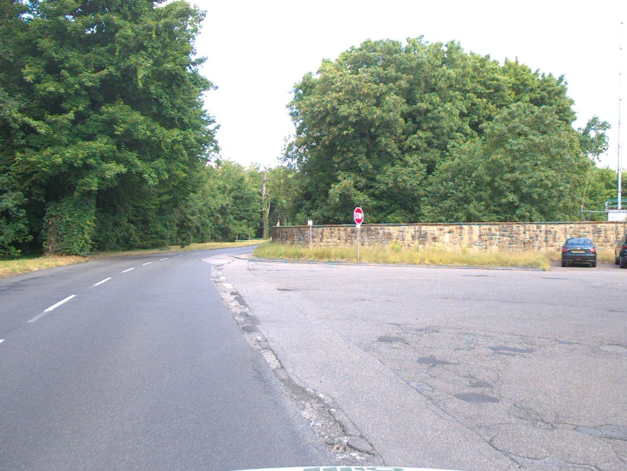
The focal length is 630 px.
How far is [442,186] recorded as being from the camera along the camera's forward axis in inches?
1977

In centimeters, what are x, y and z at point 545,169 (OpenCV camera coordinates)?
(1802, -488, 4896)

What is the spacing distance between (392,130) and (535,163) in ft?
45.5

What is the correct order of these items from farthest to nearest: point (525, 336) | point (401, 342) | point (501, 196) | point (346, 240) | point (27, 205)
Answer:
1. point (501, 196)
2. point (346, 240)
3. point (27, 205)
4. point (525, 336)
5. point (401, 342)

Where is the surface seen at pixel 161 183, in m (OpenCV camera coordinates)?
(-9.02, -2.96, 37.69)

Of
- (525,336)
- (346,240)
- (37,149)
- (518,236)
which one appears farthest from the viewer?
(346,240)

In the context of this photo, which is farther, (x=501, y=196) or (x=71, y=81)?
(x=501, y=196)

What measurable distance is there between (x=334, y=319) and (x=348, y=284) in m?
6.30

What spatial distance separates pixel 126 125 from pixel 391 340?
1070 inches

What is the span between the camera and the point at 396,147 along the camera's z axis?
62.5 m

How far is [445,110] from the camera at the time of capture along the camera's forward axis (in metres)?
57.3

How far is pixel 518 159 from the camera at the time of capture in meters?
49.9

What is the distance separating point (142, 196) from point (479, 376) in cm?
4288

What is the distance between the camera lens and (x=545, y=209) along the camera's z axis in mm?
51689

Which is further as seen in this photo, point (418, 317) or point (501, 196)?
point (501, 196)

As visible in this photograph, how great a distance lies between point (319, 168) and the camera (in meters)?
63.9

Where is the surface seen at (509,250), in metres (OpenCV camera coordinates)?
(12.36, 0.88, 39.90)

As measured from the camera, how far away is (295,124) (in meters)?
62.4

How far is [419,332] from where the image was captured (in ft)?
32.3

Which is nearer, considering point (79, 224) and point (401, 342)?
point (401, 342)

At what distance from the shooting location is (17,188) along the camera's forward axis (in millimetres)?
32699

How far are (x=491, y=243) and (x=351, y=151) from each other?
20834 millimetres

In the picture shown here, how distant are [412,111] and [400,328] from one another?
52138 millimetres
